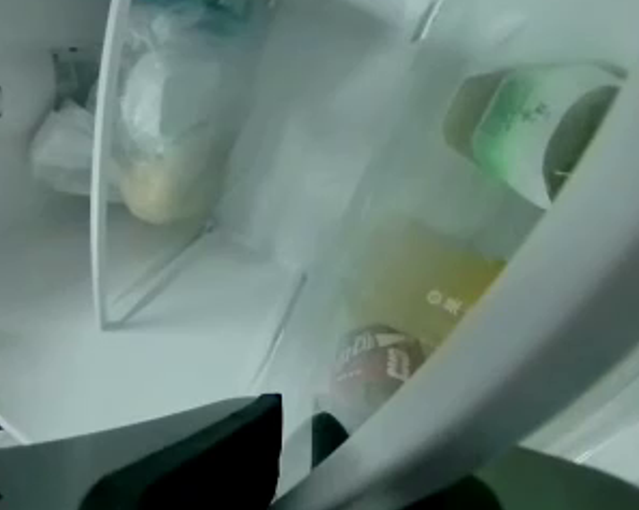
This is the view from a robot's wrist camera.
From where the picture was taken, the spot at pixel (164,218) is about 15.4in away.
The picture puts the spot at pixel (368,121) at a depth of 16.9in.
Taking depth into account, the spot at pixel (9,250) and the spot at pixel (214,229) are 12.8in apart.
Along the camera's viewing axis, the spot at pixel (214,229) is 22.0in out.
